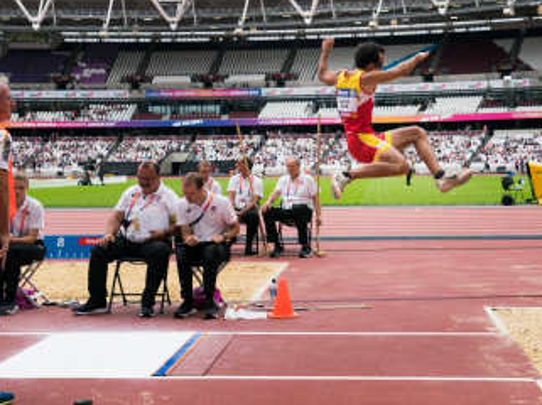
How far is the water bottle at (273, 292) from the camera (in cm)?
669.5
